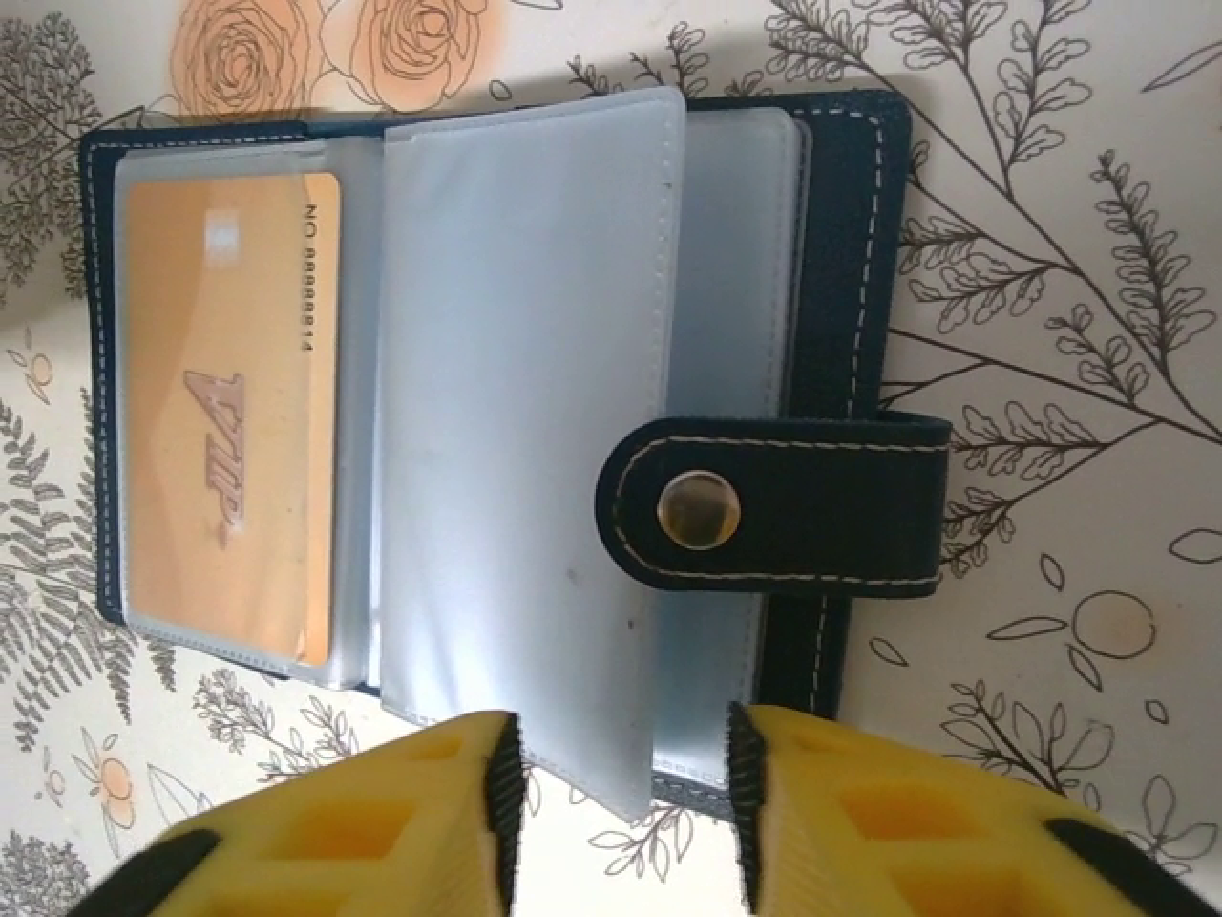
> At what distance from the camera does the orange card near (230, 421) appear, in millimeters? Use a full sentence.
In camera coordinates, the orange card near (230, 421) has a depth of 137 mm.
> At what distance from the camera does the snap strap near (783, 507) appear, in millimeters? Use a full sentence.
In camera coordinates, the snap strap near (783, 507) has a depth of 84 mm.
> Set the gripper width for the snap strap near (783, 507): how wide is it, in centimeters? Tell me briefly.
Measured across, the snap strap near (783, 507) comes to 2.0 cm.
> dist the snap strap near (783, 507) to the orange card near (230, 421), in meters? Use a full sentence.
In the real scene, the snap strap near (783, 507) and the orange card near (230, 421) are separated by 0.105 m, point to point.
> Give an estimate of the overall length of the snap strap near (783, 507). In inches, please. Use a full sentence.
The overall length of the snap strap near (783, 507) works out to 1.6 in.
